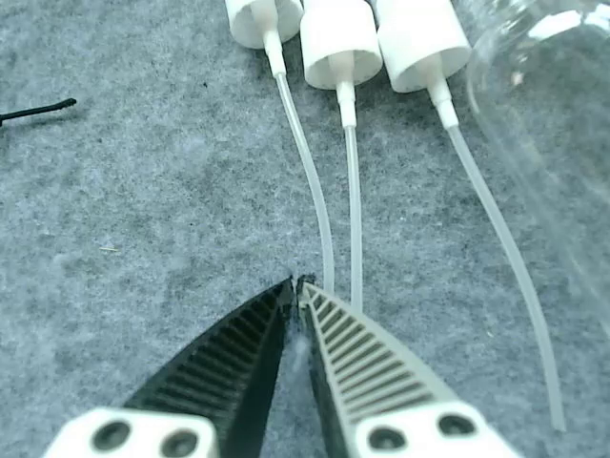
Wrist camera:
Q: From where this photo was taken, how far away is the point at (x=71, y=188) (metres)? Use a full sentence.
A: The picture puts the point at (x=71, y=188) at a depth of 0.155 m.
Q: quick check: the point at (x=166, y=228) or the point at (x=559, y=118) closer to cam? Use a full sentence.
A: Of the point at (x=166, y=228) and the point at (x=559, y=118), the lower depth value goes to the point at (x=559, y=118).
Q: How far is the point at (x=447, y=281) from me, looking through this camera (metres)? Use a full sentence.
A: Relative to the camera, the point at (x=447, y=281) sits at a depth of 0.129 m.
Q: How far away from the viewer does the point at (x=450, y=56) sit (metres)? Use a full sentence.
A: The distance from the camera to the point at (x=450, y=56) is 0.117 m.
